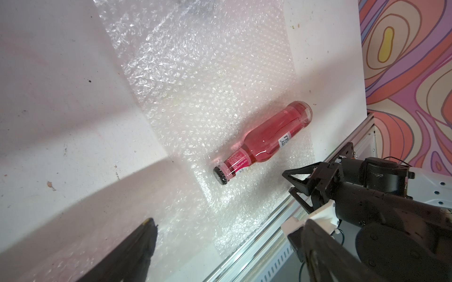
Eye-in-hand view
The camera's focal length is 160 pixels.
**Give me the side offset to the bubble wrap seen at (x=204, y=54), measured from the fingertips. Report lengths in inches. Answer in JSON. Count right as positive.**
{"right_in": -1.2}

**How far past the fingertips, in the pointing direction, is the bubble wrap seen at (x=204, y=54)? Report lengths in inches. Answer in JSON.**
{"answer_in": 7.8}

